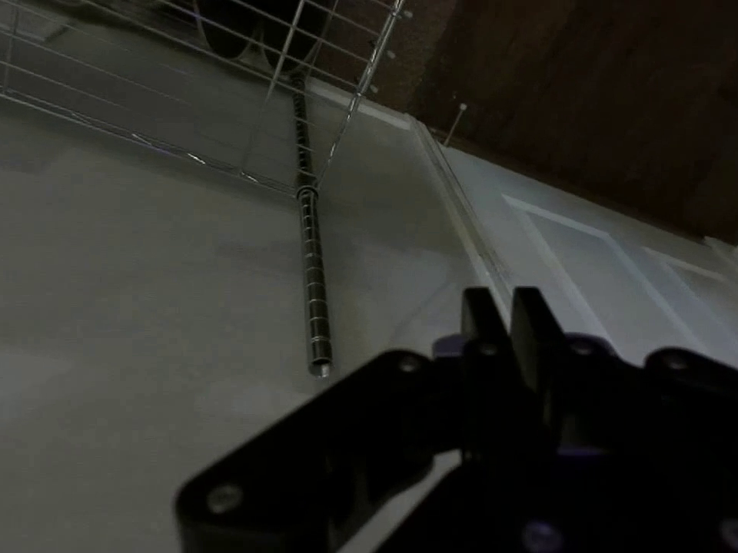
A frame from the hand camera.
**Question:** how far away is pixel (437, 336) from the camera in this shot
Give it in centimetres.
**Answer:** 62.5 centimetres

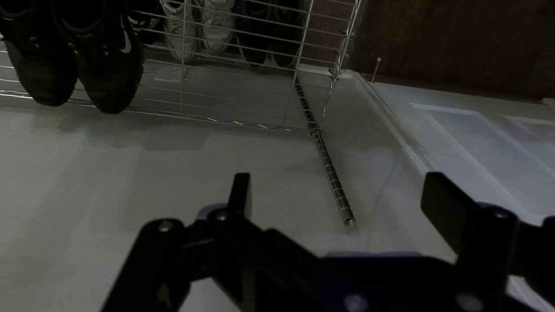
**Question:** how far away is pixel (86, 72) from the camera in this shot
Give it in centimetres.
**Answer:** 59.0 centimetres

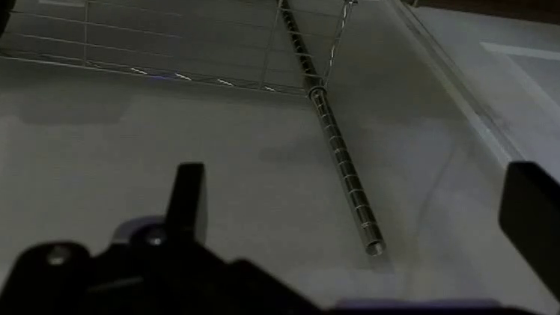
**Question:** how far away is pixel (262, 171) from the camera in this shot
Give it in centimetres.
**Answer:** 67.6 centimetres

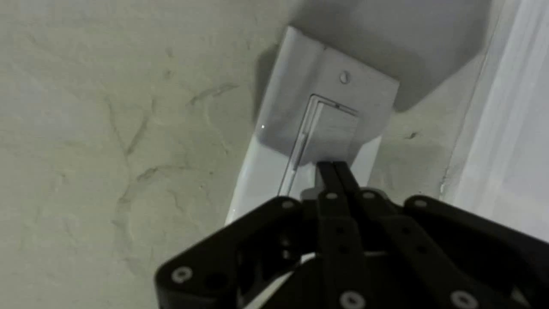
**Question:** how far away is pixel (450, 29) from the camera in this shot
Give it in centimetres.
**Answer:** 20.3 centimetres

